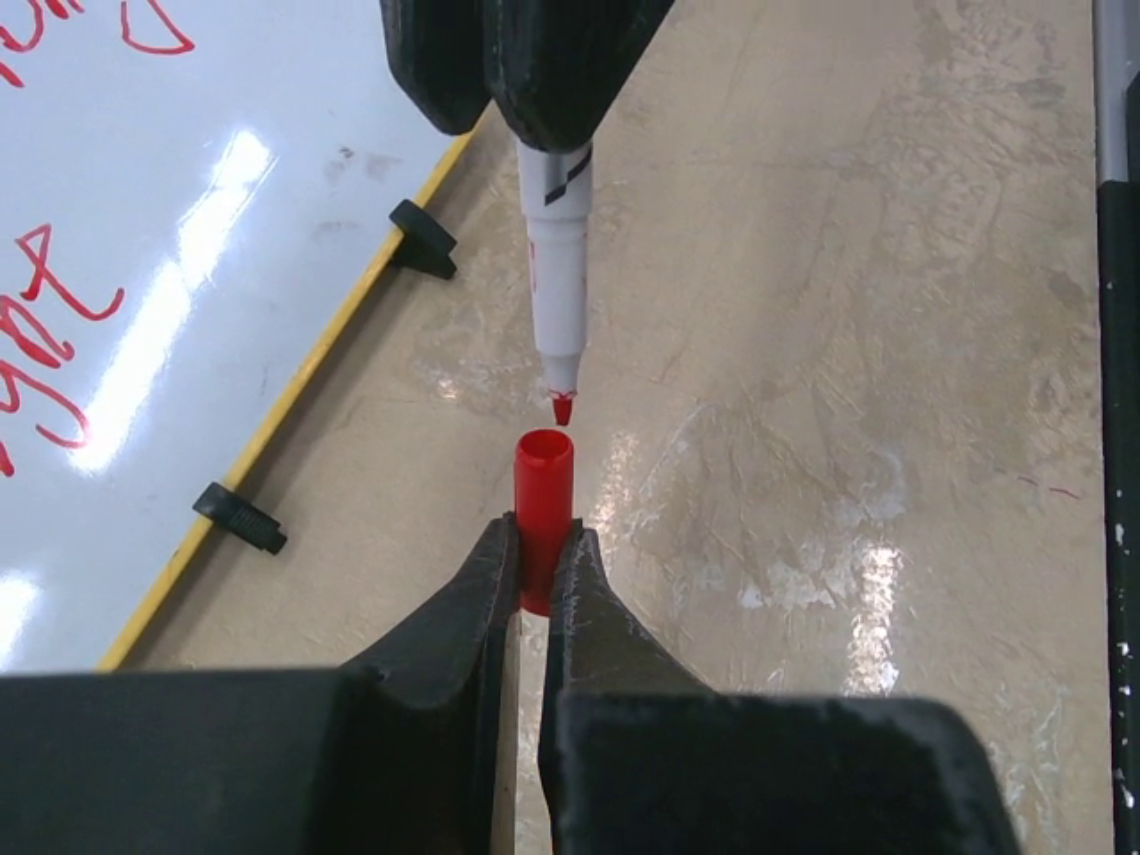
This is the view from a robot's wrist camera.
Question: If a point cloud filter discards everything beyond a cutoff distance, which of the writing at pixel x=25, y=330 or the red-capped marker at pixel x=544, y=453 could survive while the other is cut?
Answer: the red-capped marker

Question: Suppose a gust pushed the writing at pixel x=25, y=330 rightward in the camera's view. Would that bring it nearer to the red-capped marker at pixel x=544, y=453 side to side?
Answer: yes

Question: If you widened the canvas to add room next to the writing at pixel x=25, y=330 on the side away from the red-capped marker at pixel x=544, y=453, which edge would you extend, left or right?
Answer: left

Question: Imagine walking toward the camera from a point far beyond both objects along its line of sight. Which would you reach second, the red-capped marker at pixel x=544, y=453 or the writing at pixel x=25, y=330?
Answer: the red-capped marker

